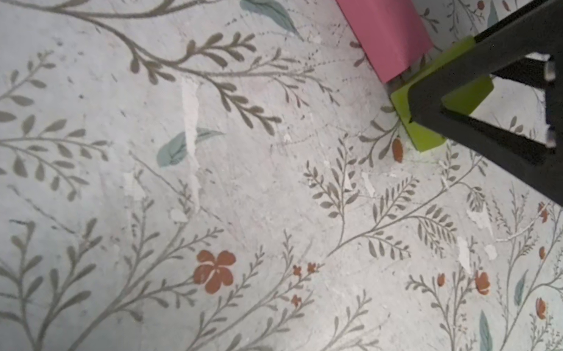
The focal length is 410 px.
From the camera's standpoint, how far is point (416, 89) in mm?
176

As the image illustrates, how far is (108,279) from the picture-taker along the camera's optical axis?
116mm

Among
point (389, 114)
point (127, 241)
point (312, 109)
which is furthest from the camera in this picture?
point (389, 114)

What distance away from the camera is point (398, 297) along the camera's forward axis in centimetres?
16.9

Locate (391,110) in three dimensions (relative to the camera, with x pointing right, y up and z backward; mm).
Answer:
(52, 28, -193)

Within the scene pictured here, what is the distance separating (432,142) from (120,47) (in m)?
0.135

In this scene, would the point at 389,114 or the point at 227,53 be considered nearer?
the point at 227,53

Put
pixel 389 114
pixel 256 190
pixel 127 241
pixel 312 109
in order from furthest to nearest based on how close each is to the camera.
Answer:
pixel 389 114 → pixel 312 109 → pixel 256 190 → pixel 127 241

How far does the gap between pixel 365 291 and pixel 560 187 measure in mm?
78

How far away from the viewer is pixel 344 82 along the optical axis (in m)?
0.181

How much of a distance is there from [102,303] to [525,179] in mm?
147

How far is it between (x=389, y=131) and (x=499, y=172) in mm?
88

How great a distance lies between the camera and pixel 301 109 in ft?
0.541

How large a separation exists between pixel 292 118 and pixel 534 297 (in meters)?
0.176

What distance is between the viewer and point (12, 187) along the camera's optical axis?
11.0cm

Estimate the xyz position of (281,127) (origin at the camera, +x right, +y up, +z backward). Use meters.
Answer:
(0.001, 0.016, -0.158)

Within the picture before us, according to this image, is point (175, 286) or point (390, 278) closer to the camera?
point (175, 286)

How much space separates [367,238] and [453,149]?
7.9 cm

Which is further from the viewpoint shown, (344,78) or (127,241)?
(344,78)

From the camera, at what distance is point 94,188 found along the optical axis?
0.393ft

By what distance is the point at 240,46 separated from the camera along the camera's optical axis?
0.515 ft

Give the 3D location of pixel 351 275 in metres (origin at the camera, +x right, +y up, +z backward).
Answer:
(0.028, -0.038, -0.159)

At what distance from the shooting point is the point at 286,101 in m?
0.162
